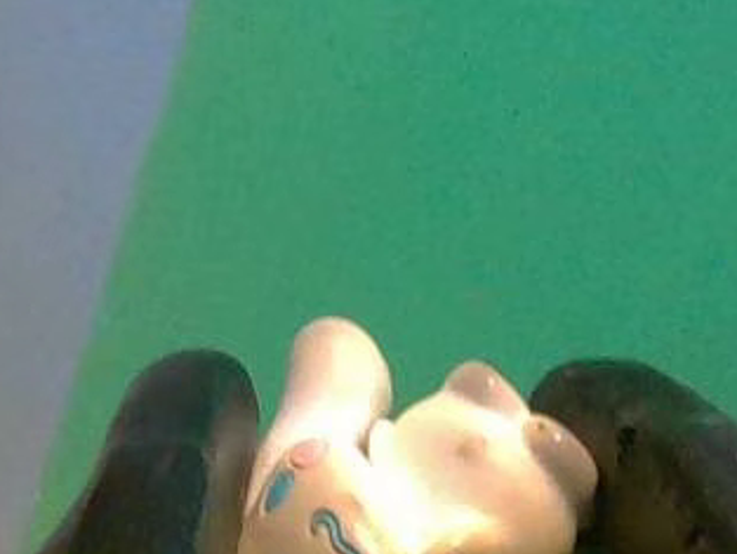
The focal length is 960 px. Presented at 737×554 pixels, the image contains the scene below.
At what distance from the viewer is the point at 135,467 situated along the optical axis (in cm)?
7.1

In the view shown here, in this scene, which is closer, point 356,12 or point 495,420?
point 495,420

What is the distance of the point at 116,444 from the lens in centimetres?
7.6

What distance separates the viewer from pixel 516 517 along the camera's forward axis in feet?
0.259

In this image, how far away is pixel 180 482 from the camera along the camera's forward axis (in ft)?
0.228

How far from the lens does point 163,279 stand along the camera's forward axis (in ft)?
0.621

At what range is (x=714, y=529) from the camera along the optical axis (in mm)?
66

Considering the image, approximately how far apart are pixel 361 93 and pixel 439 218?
2.5 centimetres

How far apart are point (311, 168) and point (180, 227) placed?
3.7cm

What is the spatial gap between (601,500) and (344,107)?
0.301 ft

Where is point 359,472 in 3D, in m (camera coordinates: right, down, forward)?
(-0.001, 0.016, 0.079)

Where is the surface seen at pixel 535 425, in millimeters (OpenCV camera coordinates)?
(15, 13, 85)

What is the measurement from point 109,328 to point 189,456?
0.137m

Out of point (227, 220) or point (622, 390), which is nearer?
point (622, 390)

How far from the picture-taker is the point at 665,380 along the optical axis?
8.9 centimetres

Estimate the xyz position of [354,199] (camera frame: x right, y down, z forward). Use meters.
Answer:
(-0.002, -0.012, 0.157)

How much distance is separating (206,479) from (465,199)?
8.3 centimetres

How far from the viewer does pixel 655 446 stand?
7.5cm

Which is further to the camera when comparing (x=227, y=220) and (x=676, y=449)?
(x=227, y=220)

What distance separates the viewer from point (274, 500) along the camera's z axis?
0.254ft
